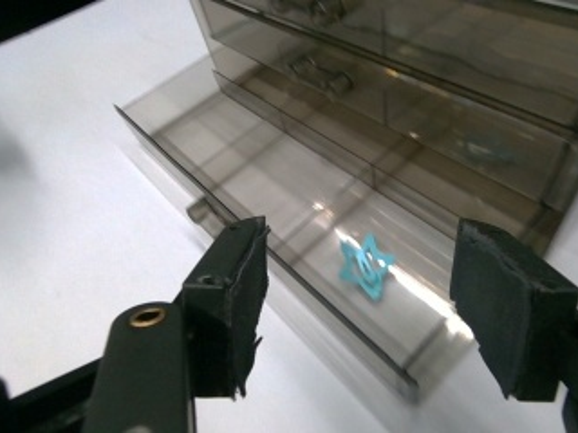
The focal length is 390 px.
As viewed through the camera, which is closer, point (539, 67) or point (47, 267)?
point (539, 67)

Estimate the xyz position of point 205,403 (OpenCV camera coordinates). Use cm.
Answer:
(-3.2, 7.3, 15.5)

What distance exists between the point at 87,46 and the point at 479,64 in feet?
1.26

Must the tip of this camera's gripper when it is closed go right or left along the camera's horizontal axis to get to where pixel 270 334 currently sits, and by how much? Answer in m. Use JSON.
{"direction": "left", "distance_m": 0.026}

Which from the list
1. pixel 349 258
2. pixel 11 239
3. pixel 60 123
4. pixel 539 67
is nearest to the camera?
pixel 539 67

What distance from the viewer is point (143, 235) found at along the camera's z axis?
0.713 ft

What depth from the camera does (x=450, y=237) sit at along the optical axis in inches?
6.76

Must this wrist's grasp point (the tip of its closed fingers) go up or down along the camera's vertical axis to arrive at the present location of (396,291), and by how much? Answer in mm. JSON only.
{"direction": "down", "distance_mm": 25}

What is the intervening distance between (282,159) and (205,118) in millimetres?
75

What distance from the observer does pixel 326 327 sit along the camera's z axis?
0.16 m

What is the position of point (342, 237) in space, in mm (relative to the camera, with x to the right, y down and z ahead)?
(26, 10, 185)

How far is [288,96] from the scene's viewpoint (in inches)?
10.15

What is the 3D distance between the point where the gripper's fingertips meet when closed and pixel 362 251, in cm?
6.9

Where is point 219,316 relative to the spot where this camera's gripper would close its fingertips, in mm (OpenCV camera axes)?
(-30, 11, -42)

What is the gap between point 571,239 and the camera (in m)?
0.16

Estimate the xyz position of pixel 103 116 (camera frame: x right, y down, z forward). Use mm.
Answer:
(-136, -74, 301)

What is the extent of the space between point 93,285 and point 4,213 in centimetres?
10.0

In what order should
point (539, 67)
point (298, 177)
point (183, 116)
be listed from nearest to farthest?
point (539, 67) → point (298, 177) → point (183, 116)

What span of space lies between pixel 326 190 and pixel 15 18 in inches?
19.00

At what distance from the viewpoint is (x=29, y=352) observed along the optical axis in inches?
7.39

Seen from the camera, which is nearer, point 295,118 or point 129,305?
point 129,305

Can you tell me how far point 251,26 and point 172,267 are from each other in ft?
0.43

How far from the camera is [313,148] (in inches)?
8.91

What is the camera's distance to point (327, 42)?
0.17m

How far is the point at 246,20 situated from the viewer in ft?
0.68

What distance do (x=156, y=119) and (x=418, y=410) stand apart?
0.22 meters

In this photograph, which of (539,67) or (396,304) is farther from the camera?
(396,304)
